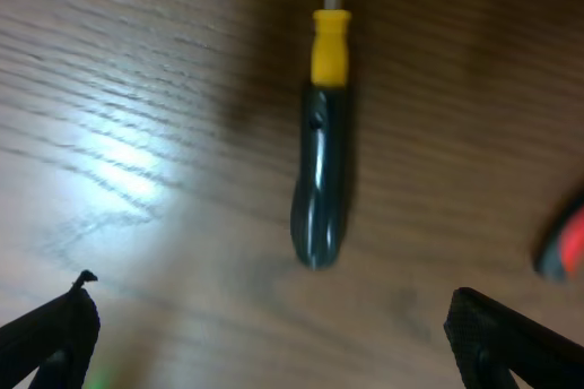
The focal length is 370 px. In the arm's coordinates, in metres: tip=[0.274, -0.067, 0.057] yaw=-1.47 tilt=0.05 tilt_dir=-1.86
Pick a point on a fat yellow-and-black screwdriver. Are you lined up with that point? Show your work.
Fat yellow-and-black screwdriver: at (319, 215)
Where the gripper would land: (262, 194)
Gap right in the image ≈ 0.021 m
Gap up in the image ≈ 0.001 m
Image right, in the arm's axes = (cos(yaw), sin(yaw)) = (cos(-1.47), sin(-1.47)) = (0.101, -0.995)
Image up, in the arm's axes = (-sin(yaw), cos(yaw)) = (0.995, 0.101)
Move = gap right · image right + gap up · image up = 0.021 · (0.101, -0.995) + 0.001 · (0.995, 0.101) = (0.003, -0.021) m
Target = tip + move = (0.274, -0.067) + (0.003, -0.021) = (0.277, -0.088) m
Length of the move = √(0.003² + (-0.021)²) = 0.021 m
Lined up (within 0.02 m)? 0.021 ≥ 0.02, so no
